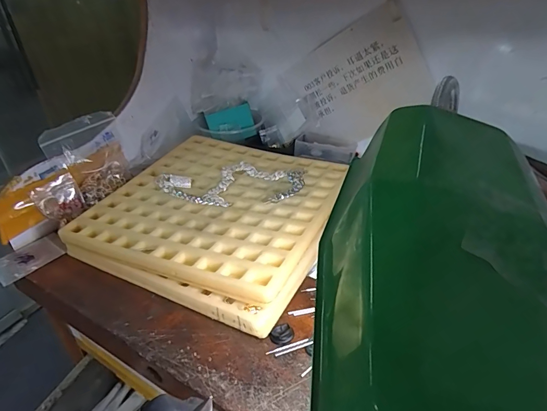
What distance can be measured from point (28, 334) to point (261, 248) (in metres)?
1.610

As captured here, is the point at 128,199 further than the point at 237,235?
Yes

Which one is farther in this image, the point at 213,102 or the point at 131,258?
the point at 213,102

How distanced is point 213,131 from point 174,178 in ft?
0.466

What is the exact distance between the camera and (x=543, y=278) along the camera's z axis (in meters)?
0.115

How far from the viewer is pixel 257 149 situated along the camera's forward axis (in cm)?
51.9

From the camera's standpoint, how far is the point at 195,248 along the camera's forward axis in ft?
1.110

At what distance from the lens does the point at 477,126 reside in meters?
0.183

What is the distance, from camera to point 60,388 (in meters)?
0.453

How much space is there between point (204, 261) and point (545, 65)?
42.2 centimetres

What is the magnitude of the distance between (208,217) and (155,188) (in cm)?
10.3

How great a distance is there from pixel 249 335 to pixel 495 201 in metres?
0.221

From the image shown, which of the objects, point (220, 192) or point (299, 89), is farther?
point (299, 89)

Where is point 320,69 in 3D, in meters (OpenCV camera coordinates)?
(0.070, -0.203, 0.525)

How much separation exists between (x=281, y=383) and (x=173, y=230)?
188mm

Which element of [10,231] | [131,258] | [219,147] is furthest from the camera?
[219,147]

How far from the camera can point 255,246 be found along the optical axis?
33.5 centimetres

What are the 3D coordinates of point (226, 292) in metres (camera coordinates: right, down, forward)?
(-0.040, 0.073, 0.295)

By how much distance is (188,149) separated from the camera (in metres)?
0.527

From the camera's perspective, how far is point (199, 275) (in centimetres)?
30.7

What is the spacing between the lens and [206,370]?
270 millimetres

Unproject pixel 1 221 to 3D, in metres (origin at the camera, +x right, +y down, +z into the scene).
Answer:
(-0.296, 0.018, 0.384)

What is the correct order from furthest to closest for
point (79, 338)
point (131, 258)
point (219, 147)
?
point (219, 147) > point (79, 338) > point (131, 258)
